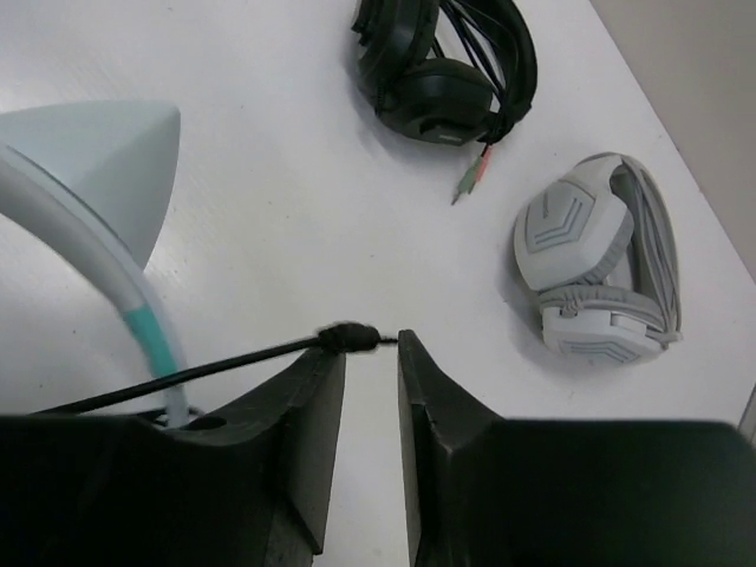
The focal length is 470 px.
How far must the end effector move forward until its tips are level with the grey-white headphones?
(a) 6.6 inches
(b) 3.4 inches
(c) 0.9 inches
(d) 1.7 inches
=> (a)
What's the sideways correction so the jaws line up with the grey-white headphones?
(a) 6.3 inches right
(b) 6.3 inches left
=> (a)
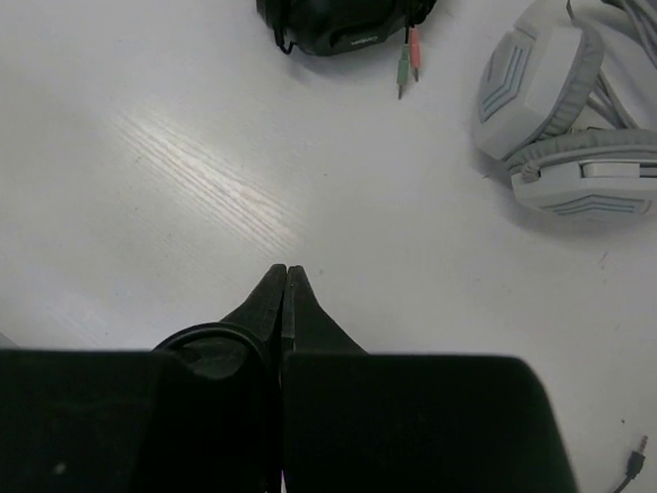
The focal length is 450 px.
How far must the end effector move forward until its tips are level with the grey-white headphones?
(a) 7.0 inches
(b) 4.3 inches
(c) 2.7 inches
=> (a)
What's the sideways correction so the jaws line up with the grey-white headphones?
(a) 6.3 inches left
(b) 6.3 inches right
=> (b)
